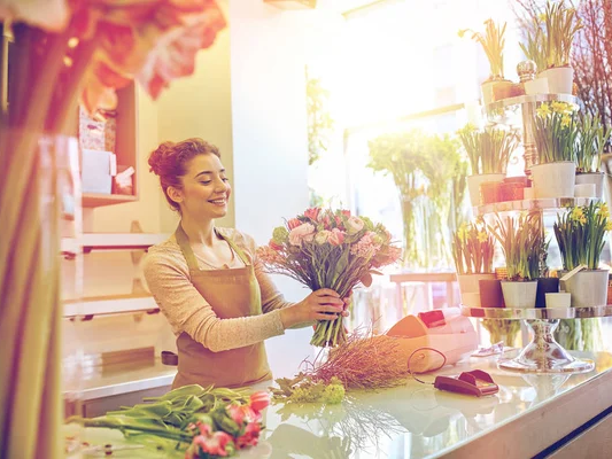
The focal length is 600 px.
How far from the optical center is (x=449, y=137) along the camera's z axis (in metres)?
3.45

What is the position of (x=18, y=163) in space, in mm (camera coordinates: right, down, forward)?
(-238, -55, 500)

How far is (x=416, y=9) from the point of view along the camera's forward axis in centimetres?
401

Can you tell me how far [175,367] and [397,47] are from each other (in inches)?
107

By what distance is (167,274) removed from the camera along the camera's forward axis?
1.82 meters

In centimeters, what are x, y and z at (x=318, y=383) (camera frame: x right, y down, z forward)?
(3, 35, 134)

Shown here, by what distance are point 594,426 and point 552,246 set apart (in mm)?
1832

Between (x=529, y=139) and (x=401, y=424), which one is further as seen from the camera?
(x=529, y=139)

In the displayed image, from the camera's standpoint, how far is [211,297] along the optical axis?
6.36 feet

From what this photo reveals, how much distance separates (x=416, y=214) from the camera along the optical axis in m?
3.54

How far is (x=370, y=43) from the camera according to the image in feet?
14.0

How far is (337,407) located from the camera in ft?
4.14

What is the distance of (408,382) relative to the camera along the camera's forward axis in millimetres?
1508

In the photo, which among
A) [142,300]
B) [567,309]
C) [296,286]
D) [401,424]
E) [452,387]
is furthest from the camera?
[296,286]

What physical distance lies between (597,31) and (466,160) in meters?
1.11

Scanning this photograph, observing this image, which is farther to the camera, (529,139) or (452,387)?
(529,139)

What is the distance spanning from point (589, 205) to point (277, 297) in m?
1.08

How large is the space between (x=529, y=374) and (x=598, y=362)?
12.4 inches

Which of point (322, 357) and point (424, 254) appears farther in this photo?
point (424, 254)

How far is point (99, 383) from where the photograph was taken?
2.32 meters

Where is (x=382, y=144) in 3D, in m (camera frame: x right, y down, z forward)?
(0.46, -0.52, 3.58)

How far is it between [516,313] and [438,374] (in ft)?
0.96

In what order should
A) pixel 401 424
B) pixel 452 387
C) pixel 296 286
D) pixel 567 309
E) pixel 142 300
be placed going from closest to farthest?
1. pixel 401 424
2. pixel 452 387
3. pixel 567 309
4. pixel 142 300
5. pixel 296 286
